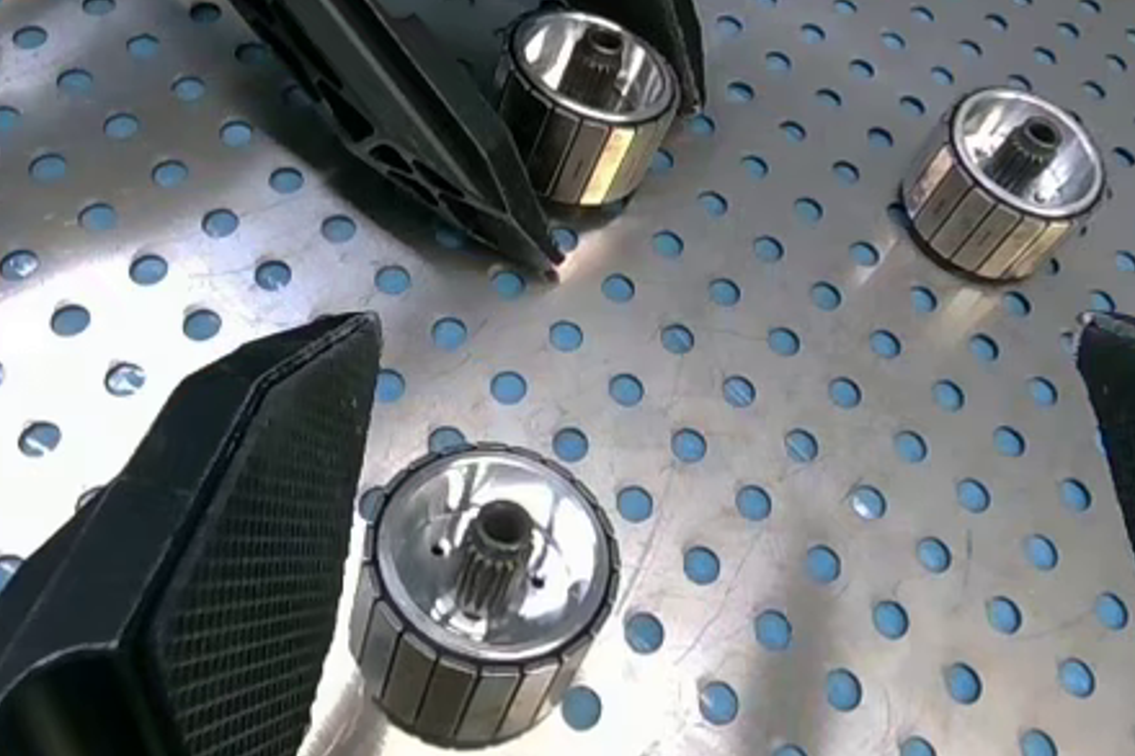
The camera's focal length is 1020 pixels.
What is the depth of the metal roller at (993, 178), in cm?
20.0
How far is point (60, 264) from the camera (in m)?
0.173
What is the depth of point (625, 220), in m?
0.205
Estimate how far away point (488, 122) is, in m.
0.172
